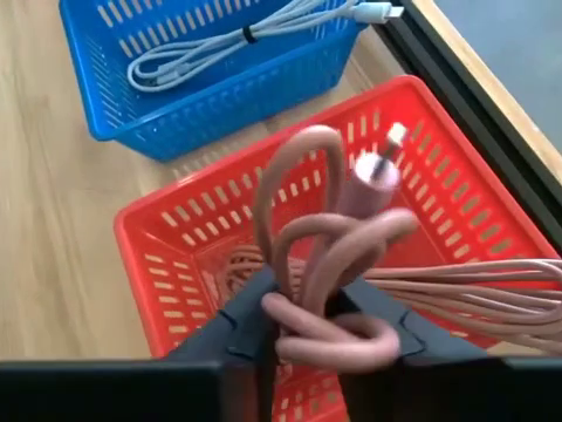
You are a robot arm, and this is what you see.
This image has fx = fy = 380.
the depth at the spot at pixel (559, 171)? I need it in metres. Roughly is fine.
The distance from the camera to the spot at pixel (559, 171) is 0.20 m.

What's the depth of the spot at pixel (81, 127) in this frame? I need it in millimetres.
The estimated depth of the spot at pixel (81, 127) from the camera is 258 mm.

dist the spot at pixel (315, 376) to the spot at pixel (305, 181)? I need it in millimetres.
As the crow flies, the spot at pixel (315, 376) to the spot at pixel (305, 181) is 96 mm.

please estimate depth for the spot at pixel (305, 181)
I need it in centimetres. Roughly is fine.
The range from the camera to the spot at pixel (305, 181) is 20 cm.

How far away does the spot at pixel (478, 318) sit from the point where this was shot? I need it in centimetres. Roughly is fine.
The spot at pixel (478, 318) lies at roughly 13 cm from the camera.

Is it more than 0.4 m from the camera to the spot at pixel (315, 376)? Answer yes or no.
no

